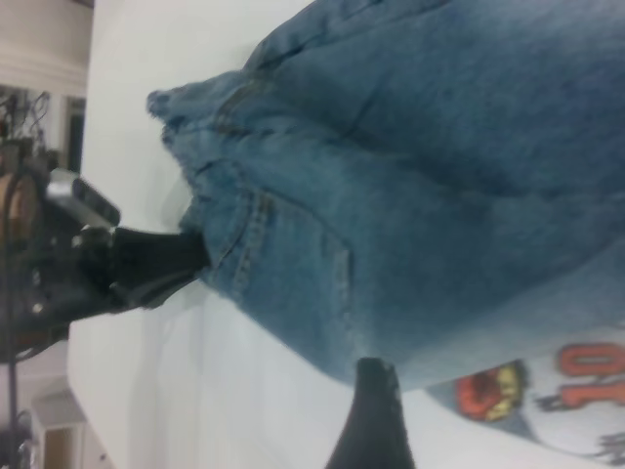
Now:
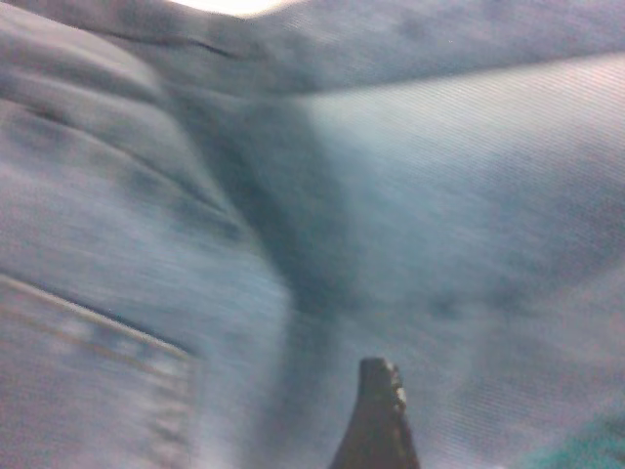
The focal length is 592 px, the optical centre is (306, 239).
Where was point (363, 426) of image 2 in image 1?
on the gripper
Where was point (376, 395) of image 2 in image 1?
on the gripper
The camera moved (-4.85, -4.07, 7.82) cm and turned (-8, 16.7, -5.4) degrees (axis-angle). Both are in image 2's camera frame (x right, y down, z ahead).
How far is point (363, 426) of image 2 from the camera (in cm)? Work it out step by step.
In image 1: it moves with the camera, so can't triangulate
Depth by eye ≈ 9.5 cm
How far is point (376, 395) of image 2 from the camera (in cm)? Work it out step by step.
In image 1: it moves with the camera, so can't triangulate
Depth by eye ≈ 10.6 cm
